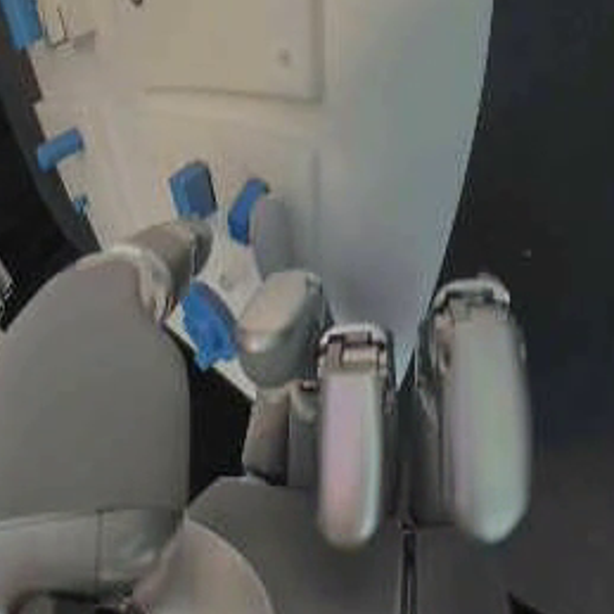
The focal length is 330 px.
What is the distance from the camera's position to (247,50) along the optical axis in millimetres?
97

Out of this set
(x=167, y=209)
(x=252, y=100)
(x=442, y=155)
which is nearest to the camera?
(x=442, y=155)

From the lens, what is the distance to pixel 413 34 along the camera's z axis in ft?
0.250

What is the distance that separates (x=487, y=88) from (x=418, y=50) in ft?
0.068

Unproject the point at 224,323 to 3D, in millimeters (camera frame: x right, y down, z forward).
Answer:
(-58, 9, 217)

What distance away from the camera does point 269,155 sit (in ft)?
0.394

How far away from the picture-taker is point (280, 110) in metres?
0.110

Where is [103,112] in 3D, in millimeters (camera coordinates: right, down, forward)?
(-133, -108, 170)

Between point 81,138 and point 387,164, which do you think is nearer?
point 387,164

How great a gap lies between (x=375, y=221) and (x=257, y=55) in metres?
0.063

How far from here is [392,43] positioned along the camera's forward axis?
0.080 m

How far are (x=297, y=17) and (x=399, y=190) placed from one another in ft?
0.181

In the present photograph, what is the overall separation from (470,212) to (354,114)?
4.5 centimetres

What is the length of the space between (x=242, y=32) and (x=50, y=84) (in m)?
0.243

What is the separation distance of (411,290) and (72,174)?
1.002 feet

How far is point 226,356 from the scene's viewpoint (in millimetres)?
243

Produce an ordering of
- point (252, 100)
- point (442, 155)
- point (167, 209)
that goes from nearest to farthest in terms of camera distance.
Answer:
point (442, 155), point (252, 100), point (167, 209)

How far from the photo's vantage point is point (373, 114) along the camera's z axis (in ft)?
0.313

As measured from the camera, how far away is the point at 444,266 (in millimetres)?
111

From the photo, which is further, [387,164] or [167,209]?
[167,209]

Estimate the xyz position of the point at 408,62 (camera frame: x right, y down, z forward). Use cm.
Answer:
(3.2, -5.5, 8.1)

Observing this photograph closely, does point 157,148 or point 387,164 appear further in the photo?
point 157,148

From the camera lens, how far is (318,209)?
12.7 cm
